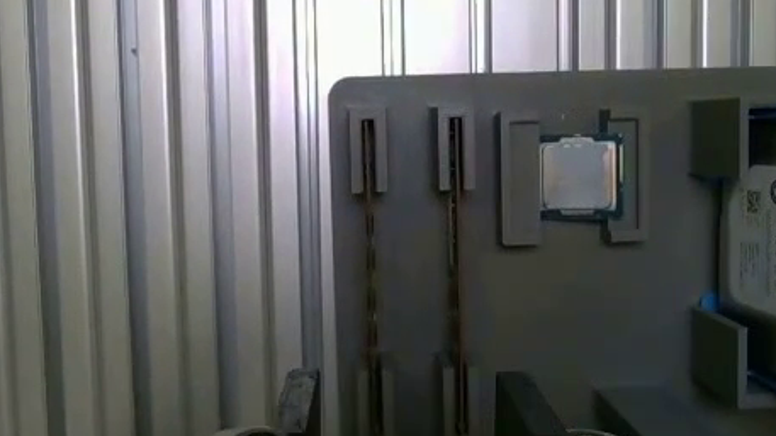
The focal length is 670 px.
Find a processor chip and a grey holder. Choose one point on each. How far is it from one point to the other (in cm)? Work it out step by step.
Processor chip: pixel (581, 180), depth ≈ 28.8 cm
Grey holder: pixel (564, 329), depth ≈ 29.9 cm
Offset in the image plane ≈ 6.7 cm
Depth offset = 29.9 - 28.8 = 1.1 cm
Straight-line distance = √(offset in the image plane² + depth offset²) = √(6.7² + 1.1²) = 6.8 cm
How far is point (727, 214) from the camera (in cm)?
28.4
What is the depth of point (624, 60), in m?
0.30
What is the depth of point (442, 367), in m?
0.29
